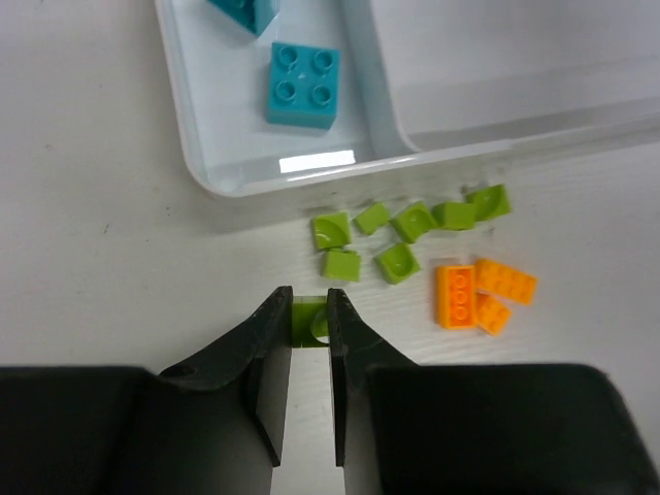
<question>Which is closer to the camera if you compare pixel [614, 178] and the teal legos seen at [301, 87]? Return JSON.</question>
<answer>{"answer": "teal legos seen at [301, 87]"}</answer>
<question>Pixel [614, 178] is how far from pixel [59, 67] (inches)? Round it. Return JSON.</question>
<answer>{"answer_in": 12}</answer>
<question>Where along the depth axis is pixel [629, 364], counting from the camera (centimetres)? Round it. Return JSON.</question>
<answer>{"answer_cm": 23}</answer>
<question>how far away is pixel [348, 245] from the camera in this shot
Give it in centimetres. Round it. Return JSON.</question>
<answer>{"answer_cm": 21}</answer>
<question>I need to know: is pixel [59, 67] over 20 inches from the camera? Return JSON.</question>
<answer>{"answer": false}</answer>
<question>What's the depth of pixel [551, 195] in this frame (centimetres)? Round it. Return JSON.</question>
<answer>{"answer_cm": 22}</answer>
